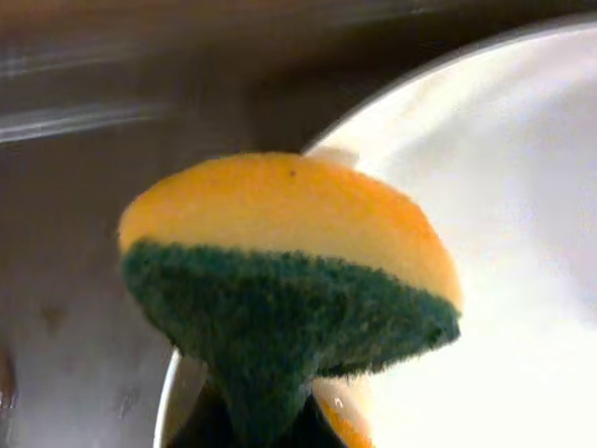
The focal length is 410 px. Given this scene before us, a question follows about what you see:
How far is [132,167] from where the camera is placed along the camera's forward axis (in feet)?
0.320

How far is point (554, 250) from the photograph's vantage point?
116mm

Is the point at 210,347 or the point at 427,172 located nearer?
the point at 210,347

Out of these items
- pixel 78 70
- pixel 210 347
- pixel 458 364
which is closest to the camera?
pixel 210 347

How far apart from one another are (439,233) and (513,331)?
3.7 centimetres

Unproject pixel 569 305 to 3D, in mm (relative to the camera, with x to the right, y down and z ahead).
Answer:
(75, 23, 118)

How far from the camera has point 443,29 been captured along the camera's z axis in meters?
0.100

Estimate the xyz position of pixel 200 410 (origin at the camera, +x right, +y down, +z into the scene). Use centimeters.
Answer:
(-1.7, 3.1, 6.7)

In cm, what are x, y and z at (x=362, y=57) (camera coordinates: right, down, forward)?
(1.5, -4.1, 10.0)

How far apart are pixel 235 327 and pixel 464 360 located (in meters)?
0.077

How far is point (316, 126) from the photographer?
0.333 ft

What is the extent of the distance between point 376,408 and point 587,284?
0.068m

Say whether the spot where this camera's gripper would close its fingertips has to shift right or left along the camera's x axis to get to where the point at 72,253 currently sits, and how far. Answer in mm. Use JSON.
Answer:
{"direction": "left", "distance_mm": 47}

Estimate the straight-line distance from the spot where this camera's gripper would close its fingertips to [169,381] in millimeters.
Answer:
23

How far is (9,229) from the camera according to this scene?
3.78 inches

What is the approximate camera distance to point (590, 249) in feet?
0.382

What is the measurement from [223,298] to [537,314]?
94mm

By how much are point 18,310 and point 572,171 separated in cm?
15.0

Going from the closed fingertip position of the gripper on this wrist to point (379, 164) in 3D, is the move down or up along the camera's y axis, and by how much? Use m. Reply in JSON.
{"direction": "up", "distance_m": 0.048}

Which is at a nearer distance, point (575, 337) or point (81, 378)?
point (81, 378)

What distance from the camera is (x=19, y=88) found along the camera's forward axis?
0.091m

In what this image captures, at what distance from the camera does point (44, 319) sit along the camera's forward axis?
0.097 metres

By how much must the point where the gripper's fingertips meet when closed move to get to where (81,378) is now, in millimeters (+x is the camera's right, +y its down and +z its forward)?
(-46, 6, 4)

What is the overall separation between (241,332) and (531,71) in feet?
0.314

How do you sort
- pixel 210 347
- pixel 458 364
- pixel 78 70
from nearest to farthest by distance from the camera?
pixel 210 347 → pixel 78 70 → pixel 458 364

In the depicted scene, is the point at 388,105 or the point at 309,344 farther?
the point at 388,105

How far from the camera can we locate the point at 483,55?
10.1 centimetres
